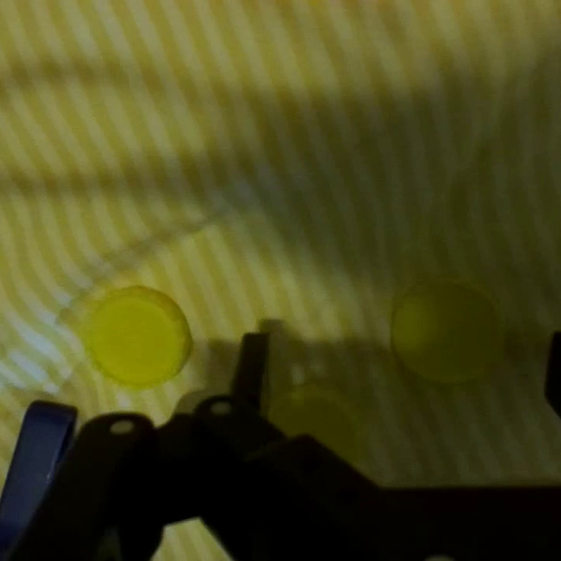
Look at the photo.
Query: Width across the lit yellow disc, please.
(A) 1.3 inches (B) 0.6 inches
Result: A
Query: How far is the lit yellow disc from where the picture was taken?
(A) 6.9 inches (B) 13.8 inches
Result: A
